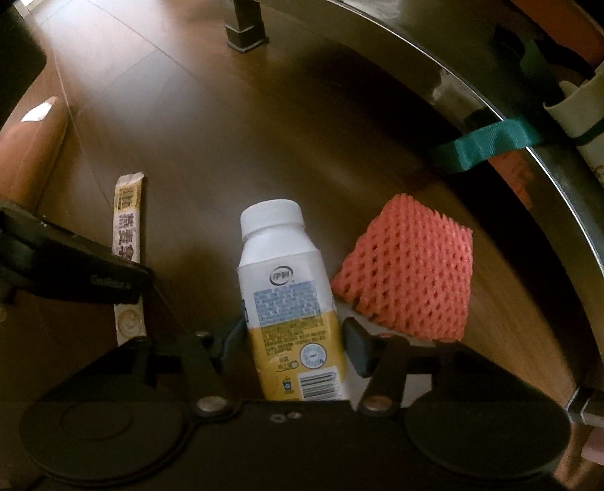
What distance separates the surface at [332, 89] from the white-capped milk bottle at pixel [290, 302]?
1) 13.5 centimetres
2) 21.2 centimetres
2
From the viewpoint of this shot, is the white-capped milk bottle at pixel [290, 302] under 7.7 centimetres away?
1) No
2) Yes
1
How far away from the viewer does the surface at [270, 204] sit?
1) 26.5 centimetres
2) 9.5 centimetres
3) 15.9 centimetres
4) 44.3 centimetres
3
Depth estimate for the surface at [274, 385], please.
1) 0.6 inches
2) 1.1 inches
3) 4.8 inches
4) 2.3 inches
3
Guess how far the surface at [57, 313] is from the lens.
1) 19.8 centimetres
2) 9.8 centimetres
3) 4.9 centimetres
1
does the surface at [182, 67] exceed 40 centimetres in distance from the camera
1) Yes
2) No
2
